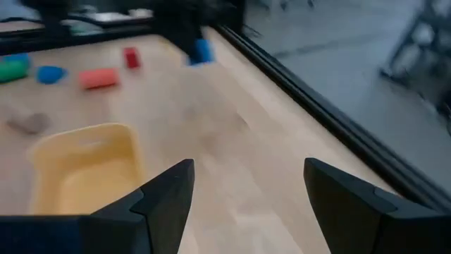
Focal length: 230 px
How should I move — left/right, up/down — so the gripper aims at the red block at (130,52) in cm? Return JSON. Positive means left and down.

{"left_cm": 20, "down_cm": -4}

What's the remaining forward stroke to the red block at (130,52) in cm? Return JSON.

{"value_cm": 37}

